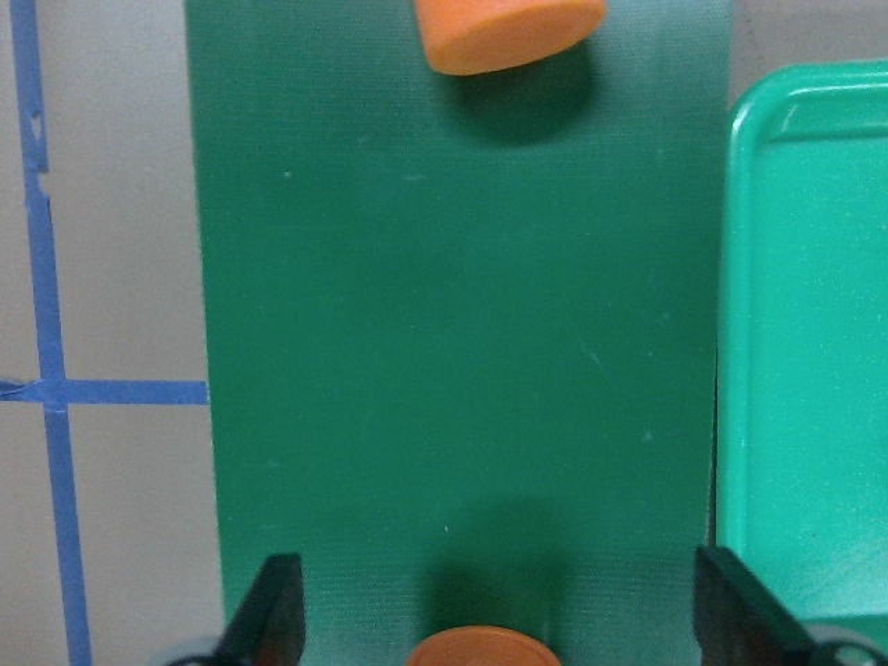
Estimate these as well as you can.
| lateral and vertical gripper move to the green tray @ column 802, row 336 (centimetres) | right by 12.9; up by 4.5 |
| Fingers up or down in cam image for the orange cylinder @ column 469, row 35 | up |
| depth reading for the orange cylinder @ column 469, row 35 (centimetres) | 15.8 |
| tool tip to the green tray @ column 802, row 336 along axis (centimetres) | 10.2 |
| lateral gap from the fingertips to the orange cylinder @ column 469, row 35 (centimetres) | left by 0.6 |
